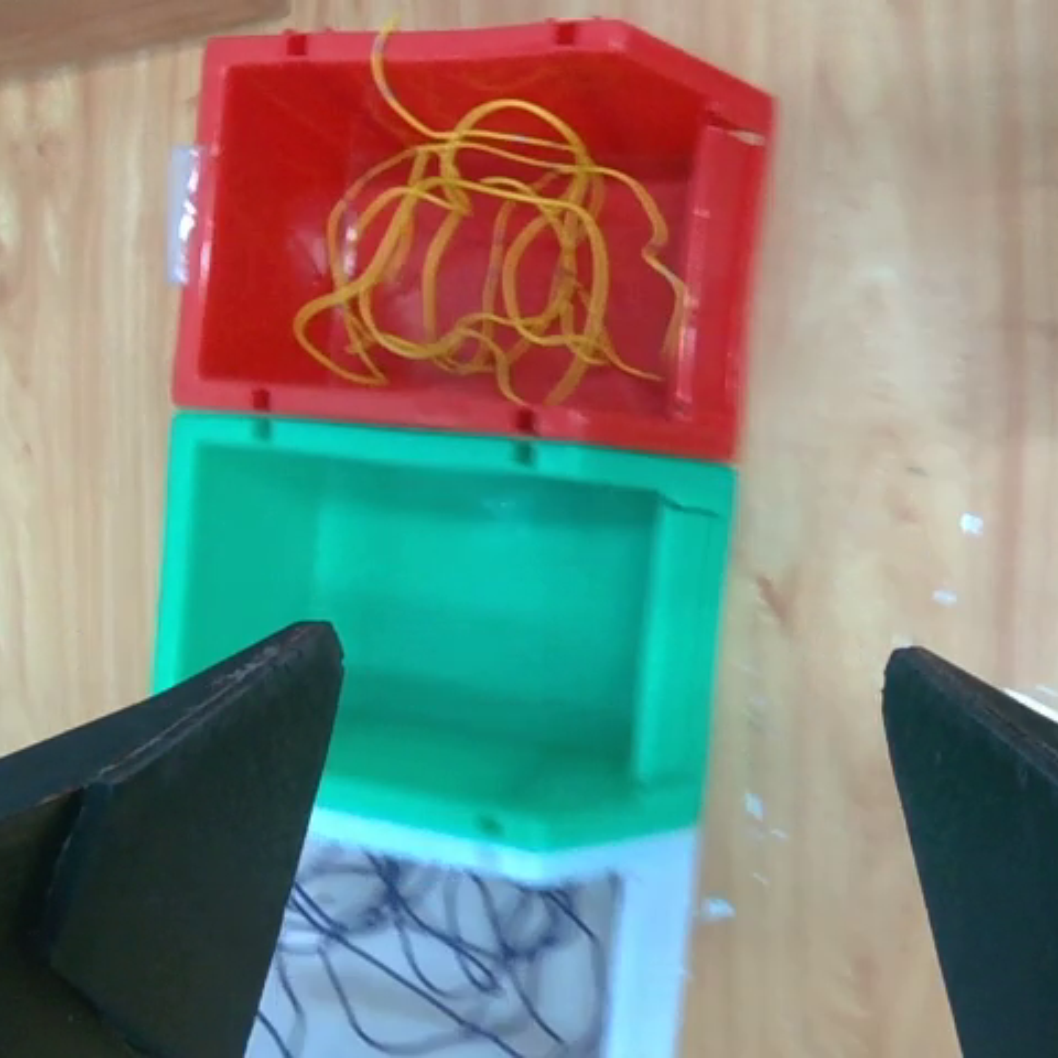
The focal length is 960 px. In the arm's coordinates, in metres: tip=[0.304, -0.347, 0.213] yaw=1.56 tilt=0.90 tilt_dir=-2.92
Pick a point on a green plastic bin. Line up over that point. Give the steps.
Green plastic bin: pixel (508, 560)
Going straight down, the gripper lands at: (770, 589)
Offset right in the image ≈ -0.099 m
Offset up in the image ≈ 0.008 m
Image right, in the arm's axes = (cos(yaw), sin(yaw)) = (cos(1.56), sin(1.56)) = (0.011, 1.000)
Image up, in the arm's axes = (-sin(yaw), cos(yaw)) = (-1.000, 0.011)
Move = offset right × image right + offset up × image up = -0.099 × (0.011, 1.000) + 0.008 × (-1.000, 0.011) = (-0.009, -0.099) m
Goal = tip + move = (0.304, -0.347) + (-0.009, -0.099) = (0.295, -0.446) m
Distance to move = √((-0.009)² + (-0.099)²) = 0.099 m
Lined up already (within 0.02 m)? 0.099 ≥ 0.02, so no
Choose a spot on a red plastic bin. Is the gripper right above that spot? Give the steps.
Red plastic bin: pixel (668, 120)
Going straight down, the gripper lands at: (770, 589)
Offset right in the image ≈ -0.030 m
Offset up in the image ≈ 0.153 m
Image right, in the arm's axes = (cos(yaw), sin(yaw)) = (cos(1.56), sin(1.56)) = (0.011, 1.000)
Image up, in the arm's axes = (-sin(yaw), cos(yaw)) = (-1.000, 0.011)
Move = offset right × image right + offset up × image up = -0.030 × (0.011, 1.000) + 0.153 × (-1.000, 0.011) = (-0.153, -0.028) m
Goal = tip + move = (0.304, -0.347) + (-0.153, -0.028) = (0.151, -0.375) m
Distance to move = √((-0.153)² + (-0.028)²) = 0.156 m
Lined up (within 0.02 m)? 0.156 ≥ 0.02, so no
